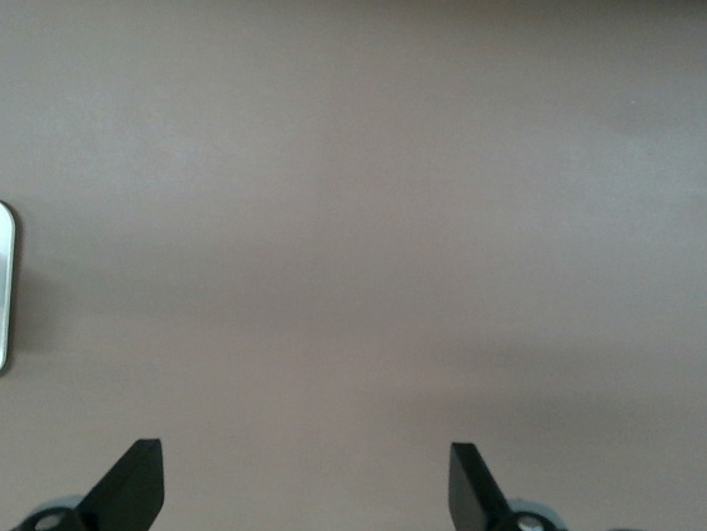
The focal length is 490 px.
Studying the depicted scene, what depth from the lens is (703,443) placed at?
24.24 inches

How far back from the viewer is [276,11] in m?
0.554

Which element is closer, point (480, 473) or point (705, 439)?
point (480, 473)

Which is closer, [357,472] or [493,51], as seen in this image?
[493,51]

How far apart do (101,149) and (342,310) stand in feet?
1.109

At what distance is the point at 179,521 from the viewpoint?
23.69 inches

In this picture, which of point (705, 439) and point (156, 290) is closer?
point (156, 290)

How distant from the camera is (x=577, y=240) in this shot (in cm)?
58.8

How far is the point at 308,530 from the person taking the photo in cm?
60.8

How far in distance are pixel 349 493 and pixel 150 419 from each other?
0.265m

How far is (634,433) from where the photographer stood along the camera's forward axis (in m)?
0.611

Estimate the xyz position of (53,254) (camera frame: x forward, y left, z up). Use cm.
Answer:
(56.8, 35.6, 1.3)

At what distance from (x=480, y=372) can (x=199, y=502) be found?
1.272 feet

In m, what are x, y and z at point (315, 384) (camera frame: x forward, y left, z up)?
(0.592, 0.046, -0.145)

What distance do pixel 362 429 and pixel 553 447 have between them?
0.242 m

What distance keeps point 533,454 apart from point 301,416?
0.969ft

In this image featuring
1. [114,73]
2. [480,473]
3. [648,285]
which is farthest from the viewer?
[648,285]

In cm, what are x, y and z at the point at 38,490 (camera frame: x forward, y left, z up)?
(59.2, 39.6, -28.2)

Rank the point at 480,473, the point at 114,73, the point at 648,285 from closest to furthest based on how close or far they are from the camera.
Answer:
the point at 480,473 → the point at 114,73 → the point at 648,285

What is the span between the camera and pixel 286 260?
578 mm

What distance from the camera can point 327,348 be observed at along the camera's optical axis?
58.9 cm

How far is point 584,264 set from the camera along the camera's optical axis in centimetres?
59.1

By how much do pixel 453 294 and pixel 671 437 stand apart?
1.103ft
